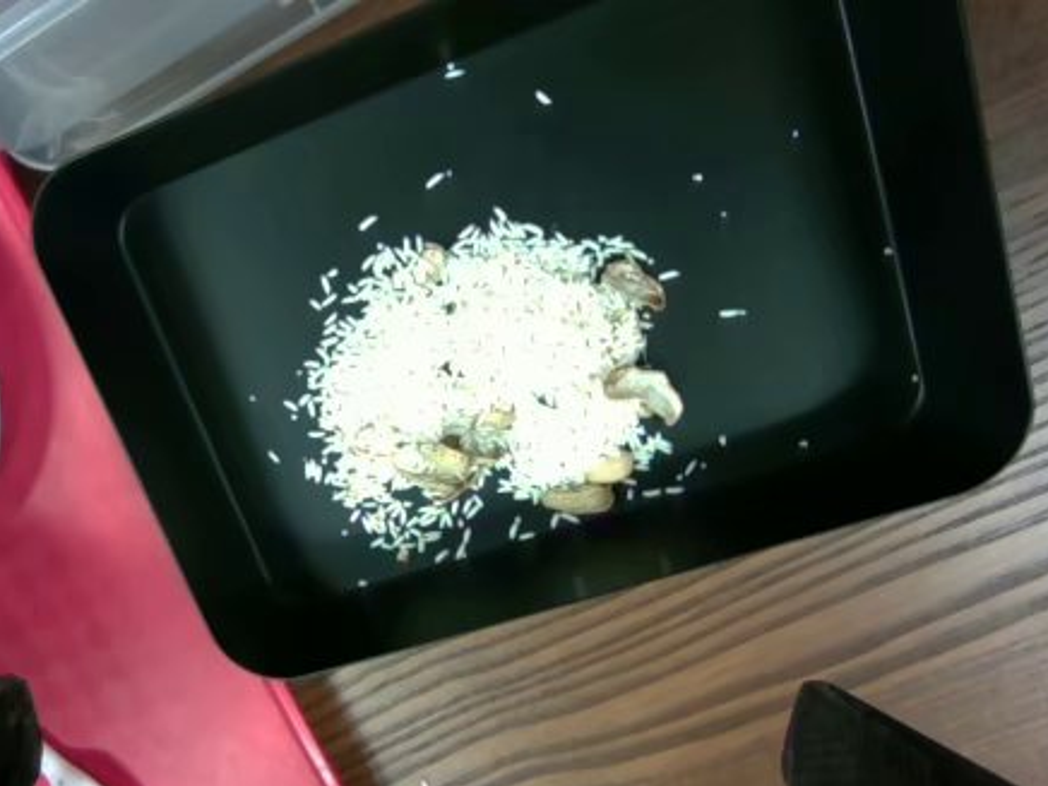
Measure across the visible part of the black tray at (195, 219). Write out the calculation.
True span: about 27.2 cm
Edges: (109, 410), (985, 171)
Apparent span = sqrt((985 - 109)^2 + (410 - 171)^2) = 908 px
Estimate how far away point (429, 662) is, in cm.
31.4
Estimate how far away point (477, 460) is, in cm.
28.2
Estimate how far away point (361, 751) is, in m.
0.328
